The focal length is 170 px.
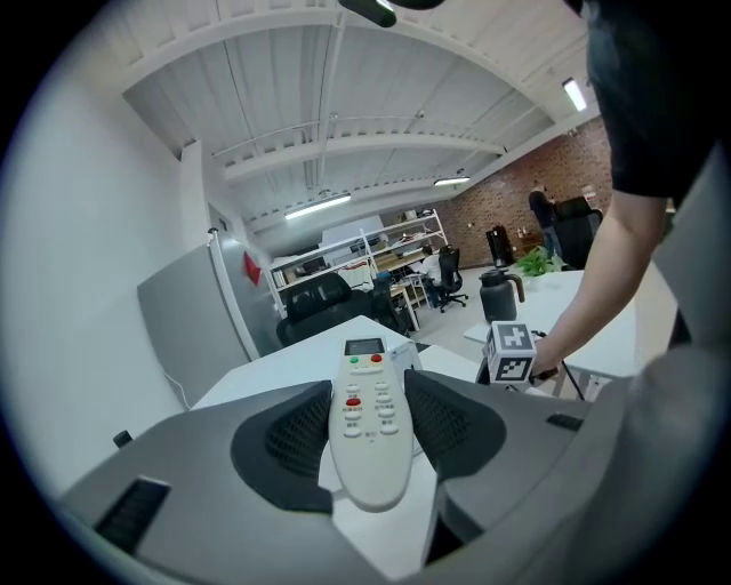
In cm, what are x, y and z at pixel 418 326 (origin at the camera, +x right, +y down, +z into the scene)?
(86.3, 62.3, 280.9)

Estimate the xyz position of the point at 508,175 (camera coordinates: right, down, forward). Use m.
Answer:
(3.617, -2.927, 3.180)

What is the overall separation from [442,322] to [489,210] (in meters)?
3.877

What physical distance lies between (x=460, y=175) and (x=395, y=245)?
288.2 centimetres

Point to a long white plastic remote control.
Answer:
[368, 429]

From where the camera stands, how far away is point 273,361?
38.0 centimetres

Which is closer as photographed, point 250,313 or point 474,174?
point 250,313

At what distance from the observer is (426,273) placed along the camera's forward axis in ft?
10.156

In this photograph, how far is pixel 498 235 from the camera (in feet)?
13.281

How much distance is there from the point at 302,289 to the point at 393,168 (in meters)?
3.457

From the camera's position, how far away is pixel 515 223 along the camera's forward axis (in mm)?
3585

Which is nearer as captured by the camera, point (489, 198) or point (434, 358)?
point (434, 358)

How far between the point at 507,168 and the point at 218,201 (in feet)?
19.016

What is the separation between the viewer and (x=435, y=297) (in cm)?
325.4

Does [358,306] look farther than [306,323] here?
Yes

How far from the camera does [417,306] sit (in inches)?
150.06

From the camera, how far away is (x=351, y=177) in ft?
9.766

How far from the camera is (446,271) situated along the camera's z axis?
2.718m
